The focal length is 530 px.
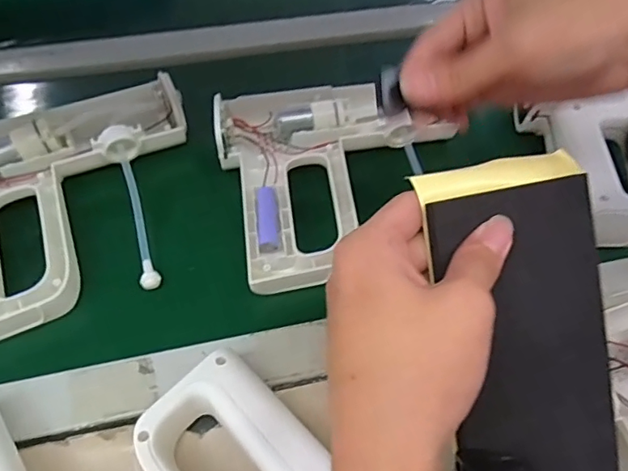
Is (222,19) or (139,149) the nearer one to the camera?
(139,149)

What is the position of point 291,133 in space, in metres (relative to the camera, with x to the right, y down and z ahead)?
(-0.019, -0.088, 0.460)

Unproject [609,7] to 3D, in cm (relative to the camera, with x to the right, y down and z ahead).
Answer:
(13.9, -10.7, 24.7)

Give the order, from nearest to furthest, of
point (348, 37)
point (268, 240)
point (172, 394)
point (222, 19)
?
point (172, 394) < point (268, 240) < point (348, 37) < point (222, 19)

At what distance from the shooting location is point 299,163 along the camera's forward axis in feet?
1.457

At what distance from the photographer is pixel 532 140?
498mm

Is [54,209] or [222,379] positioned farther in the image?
[54,209]

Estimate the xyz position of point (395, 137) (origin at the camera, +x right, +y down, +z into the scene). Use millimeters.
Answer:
(72, -85, 463)

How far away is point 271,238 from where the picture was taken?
40.2cm

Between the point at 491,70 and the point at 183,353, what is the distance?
0.877 ft

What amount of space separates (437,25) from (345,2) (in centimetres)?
92.1

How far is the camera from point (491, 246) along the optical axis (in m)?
0.242

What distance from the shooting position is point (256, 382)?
0.339 metres

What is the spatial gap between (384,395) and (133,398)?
236 millimetres

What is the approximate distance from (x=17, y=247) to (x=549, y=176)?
366mm

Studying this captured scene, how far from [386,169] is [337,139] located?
58 mm

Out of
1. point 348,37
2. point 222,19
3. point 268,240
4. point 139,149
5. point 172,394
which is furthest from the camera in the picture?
point 222,19

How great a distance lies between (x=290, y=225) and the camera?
0.408 m

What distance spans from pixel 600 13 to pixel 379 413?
0.211 meters

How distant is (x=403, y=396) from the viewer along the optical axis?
0.179 m

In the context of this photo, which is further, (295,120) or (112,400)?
(295,120)

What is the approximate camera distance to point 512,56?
0.828 feet

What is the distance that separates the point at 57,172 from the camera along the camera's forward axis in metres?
0.430
